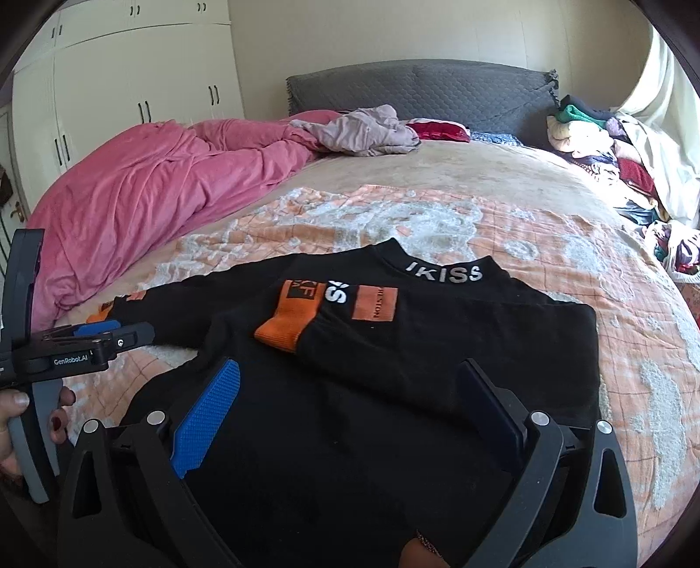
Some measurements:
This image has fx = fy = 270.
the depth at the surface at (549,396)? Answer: 0.160 m.
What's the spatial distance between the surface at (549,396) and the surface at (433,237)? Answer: 0.290 m.
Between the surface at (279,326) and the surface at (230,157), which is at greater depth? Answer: The surface at (230,157).
